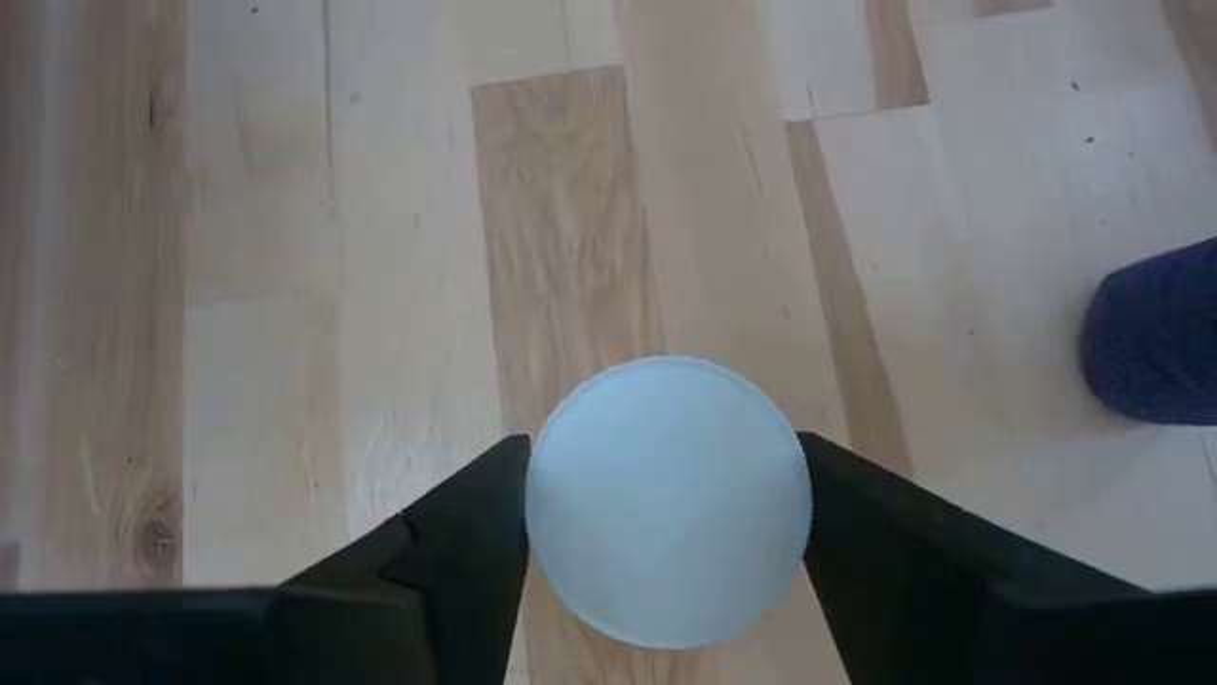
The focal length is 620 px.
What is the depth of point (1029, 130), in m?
0.18
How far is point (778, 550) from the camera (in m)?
0.10
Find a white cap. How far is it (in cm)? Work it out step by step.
Position in the image: (670, 482)
Opposite edges: (668, 358), (668, 647)
Size in pixels = 647 - 358 = 289 px
Actual size ~ 4.5 cm
Depth = focal length * actual size / size in pixels = 620 * 4.5 / 289 = 9.7 cm
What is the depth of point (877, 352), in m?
0.17
